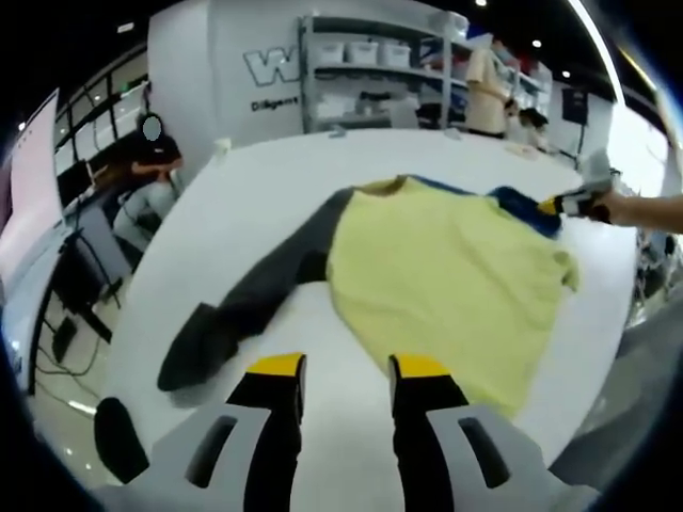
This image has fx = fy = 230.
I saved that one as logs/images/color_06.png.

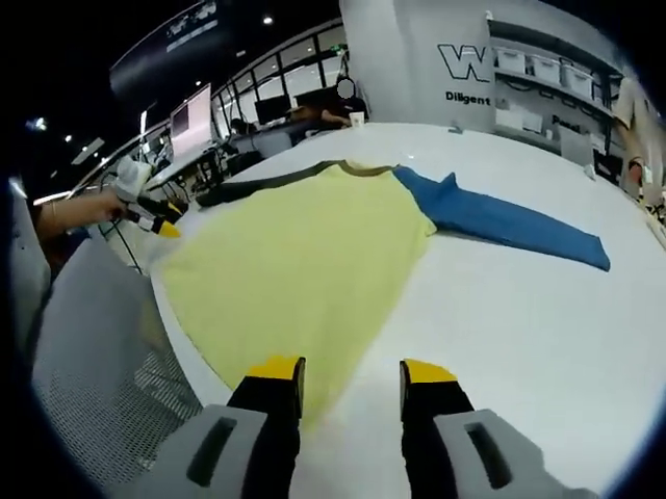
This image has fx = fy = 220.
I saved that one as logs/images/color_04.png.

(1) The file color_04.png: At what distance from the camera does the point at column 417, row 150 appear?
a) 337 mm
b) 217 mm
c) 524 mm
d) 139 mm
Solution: c
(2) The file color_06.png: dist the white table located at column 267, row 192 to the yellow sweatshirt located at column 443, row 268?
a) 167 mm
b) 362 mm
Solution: b
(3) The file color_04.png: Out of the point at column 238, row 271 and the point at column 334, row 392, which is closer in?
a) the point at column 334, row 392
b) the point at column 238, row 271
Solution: a
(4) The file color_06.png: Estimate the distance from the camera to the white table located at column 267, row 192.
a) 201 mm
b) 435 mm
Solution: b
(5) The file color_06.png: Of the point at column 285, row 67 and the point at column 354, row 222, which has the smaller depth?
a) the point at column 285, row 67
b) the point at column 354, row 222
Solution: b
